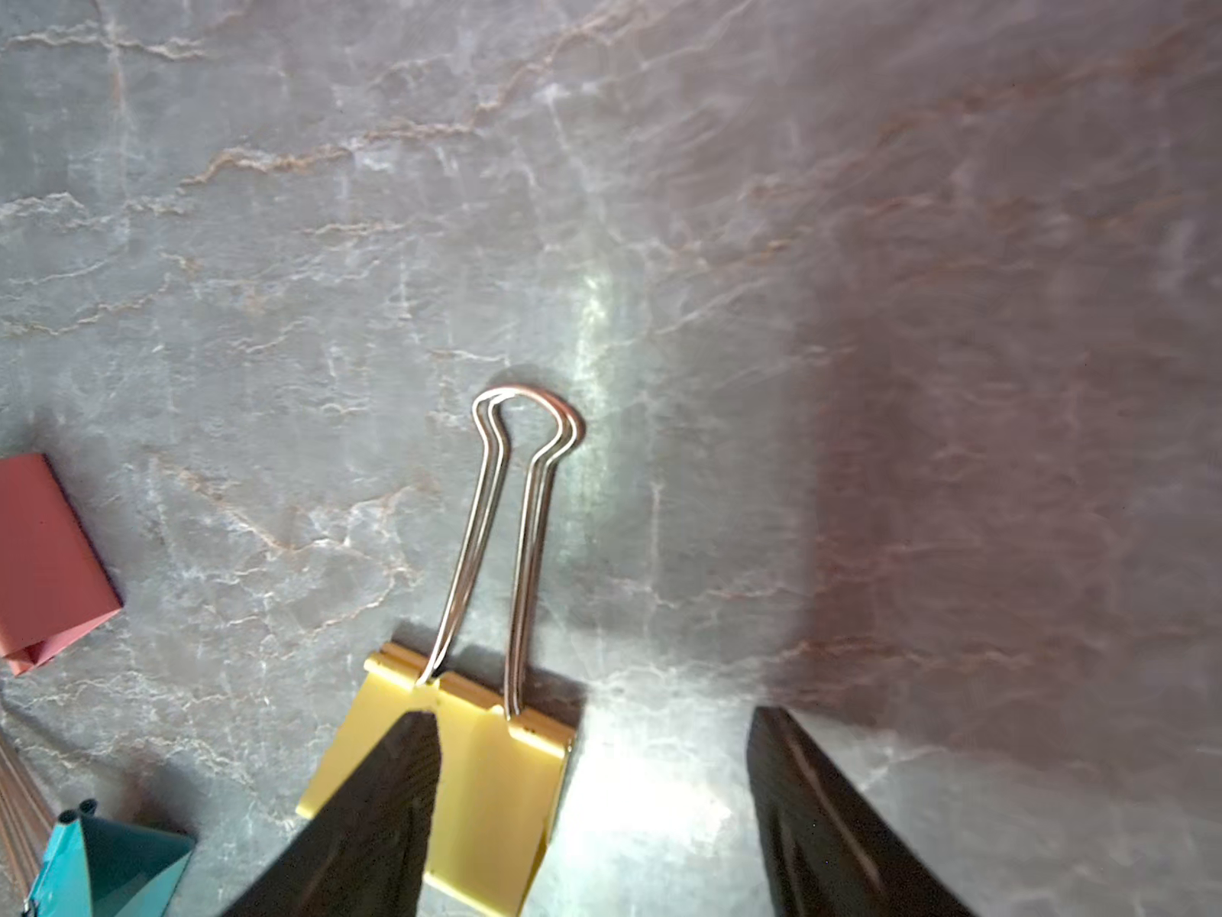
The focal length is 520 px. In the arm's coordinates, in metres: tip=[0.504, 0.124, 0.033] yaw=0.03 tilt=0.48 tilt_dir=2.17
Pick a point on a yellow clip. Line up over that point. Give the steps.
Yellow clip: at (490, 786)
Going straight down, the gripper lands at: (613, 693)
Gap right in the image ≈ -0.025 m
Gap up in the image ≈ -0.017 m
Image right, in the arm's axes = (cos(yaw), sin(yaw)) = (cos(0.03), sin(0.03)) = (1.000, 0.030)
Image up, in the arm's axes = (-sin(yaw), cos(yaw)) = (-0.030, 1.000)
Move = gap right × image right + gap up × image up = -0.025 × (1.000, 0.030) + (-0.017) × (-0.030, 1.000) = (-0.024, -0.018) m
Target = tip + move = (0.504, 0.124) + (-0.024, -0.018) = (0.480, 0.106) m
Length of the move = √((-0.024)² + (-0.018)²) = 0.030 m
Lined up before moving (within 0.02 m)? 0.030 ≥ 0.02, so no
